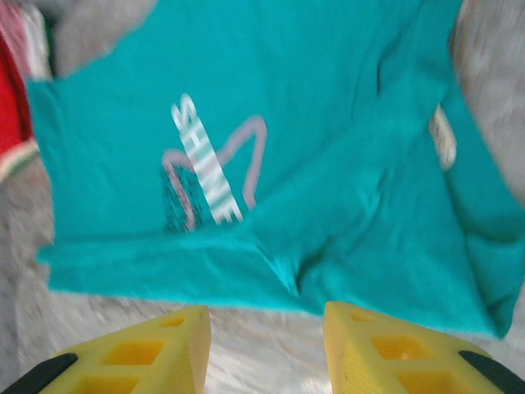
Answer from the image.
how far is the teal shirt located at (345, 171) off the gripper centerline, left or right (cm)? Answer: 5.7 centimeters to the right
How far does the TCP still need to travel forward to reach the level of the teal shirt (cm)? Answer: roughly 14.1 centimeters
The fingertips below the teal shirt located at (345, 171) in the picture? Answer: yes
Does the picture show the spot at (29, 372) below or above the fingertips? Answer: below
